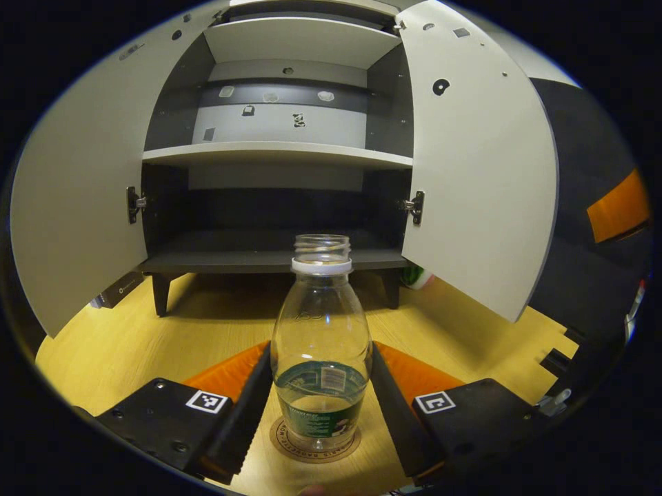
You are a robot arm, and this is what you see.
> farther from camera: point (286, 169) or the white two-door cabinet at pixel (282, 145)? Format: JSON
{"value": "point (286, 169)"}
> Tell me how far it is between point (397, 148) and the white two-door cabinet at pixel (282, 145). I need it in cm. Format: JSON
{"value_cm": 26.8}
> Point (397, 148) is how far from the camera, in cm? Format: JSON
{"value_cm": 41.6}
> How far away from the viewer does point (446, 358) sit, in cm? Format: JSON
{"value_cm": 28.2}
